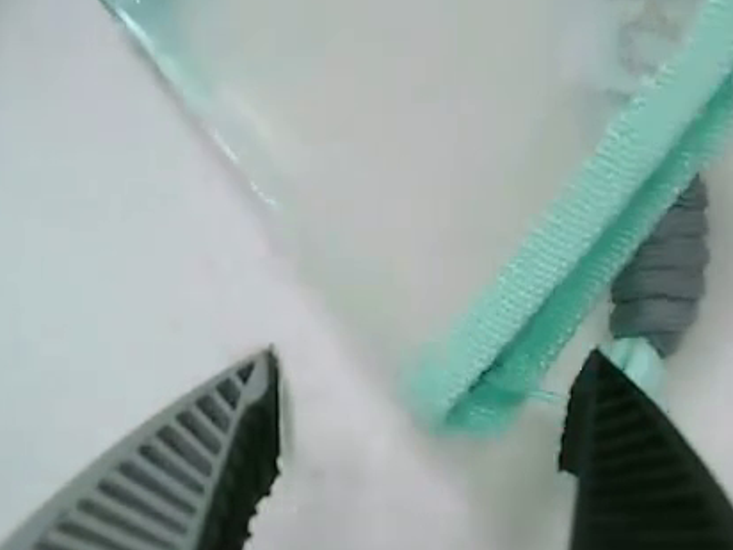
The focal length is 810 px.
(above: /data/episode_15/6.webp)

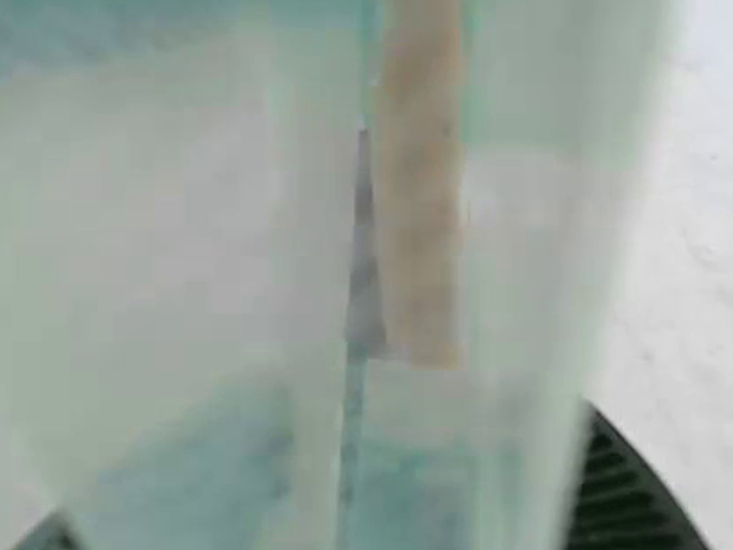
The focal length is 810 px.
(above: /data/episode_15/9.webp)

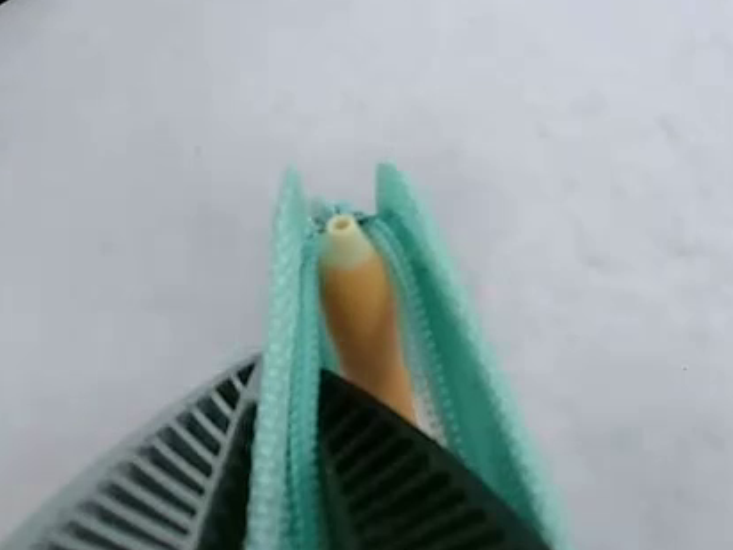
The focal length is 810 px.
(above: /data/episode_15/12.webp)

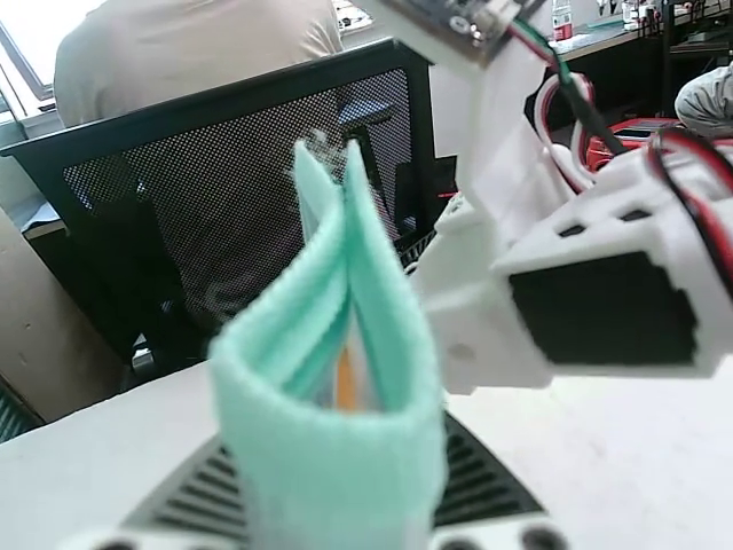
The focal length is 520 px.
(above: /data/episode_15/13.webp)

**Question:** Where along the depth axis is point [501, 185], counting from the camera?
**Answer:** 15.0 centimeters

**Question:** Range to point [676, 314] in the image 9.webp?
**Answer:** 25.0 centimeters

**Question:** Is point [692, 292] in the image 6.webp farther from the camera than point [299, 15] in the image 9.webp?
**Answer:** no

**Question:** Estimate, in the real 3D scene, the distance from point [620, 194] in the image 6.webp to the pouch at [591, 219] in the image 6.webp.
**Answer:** 0.6 centimeters

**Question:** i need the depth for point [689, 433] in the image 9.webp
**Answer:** 22.5 centimeters

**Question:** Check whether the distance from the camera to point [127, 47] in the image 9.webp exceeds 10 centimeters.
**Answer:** yes

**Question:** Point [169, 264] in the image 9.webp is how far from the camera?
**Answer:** 18.8 centimeters

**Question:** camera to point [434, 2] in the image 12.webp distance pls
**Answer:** 33.9 centimeters

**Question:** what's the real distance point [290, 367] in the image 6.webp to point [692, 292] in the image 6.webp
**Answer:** 9.9 centimeters

